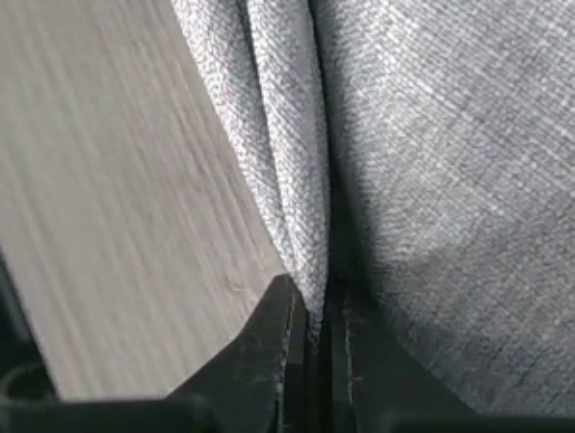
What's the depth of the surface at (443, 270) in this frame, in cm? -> 12.4 cm
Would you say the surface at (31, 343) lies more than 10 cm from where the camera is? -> Yes
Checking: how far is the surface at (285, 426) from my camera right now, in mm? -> 92 mm
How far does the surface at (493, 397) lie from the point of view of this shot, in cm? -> 12.6 cm
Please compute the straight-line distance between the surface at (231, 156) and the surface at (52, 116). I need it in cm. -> 7.6 cm
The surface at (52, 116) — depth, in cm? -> 22.1 cm
